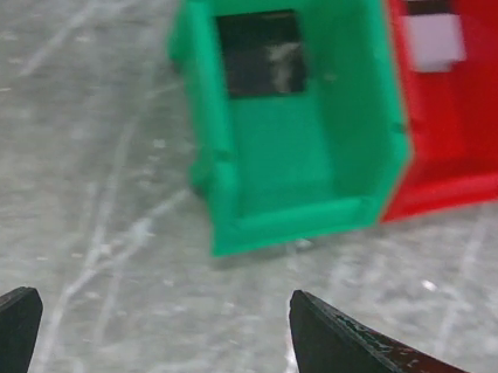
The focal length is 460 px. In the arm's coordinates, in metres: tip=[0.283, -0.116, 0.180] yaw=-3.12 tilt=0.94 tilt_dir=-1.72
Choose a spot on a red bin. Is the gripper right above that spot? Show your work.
Red bin: pixel (472, 21)
Where the gripper would land: (135, 283)
Error right in the picture ≈ 0.250 m
Error up in the picture ≈ 0.196 m
Picture right, in the arm's axes = (cos(yaw), sin(yaw)) = (cos(-3.12), sin(-3.12)) = (-1.000, -0.022)
Picture up, in the arm's axes = (-sin(yaw), cos(yaw)) = (0.022, -1.000)
Move = error right × picture right + error up × picture up = 0.250 × (-1.000, -0.022) + 0.196 × (0.022, -1.000) = (-0.246, -0.202) m
Goal = tip + move = (0.283, -0.116) + (-0.246, -0.202) = (0.037, -0.318) m
Distance to move = √((-0.246)² + (-0.202)²) = 0.318 m
Lined up (within 0.02 m)? 0.318 ≥ 0.02, so no
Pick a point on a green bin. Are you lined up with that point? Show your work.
Green bin: pixel (304, 150)
Where the gripper would land: (135, 283)
Error right in the picture ≈ 0.126 m
Error up in the picture ≈ 0.098 m
Picture right, in the arm's axes = (cos(yaw), sin(yaw)) = (cos(-3.12), sin(-3.12)) = (-1.000, -0.022)
Picture up, in the arm's axes = (-sin(yaw), cos(yaw)) = (0.022, -1.000)
Move = error right × picture right + error up × picture up = 0.126 × (-1.000, -0.022) + 0.098 × (0.022, -1.000) = (-0.124, -0.101) m
Goal = tip + move = (0.283, -0.116) + (-0.124, -0.101) = (0.159, -0.217) m
Distance to move = √((-0.124)² + (-0.101)²) = 0.160 m
Lined up (within 0.02 m)? 0.160 ≥ 0.02, so no
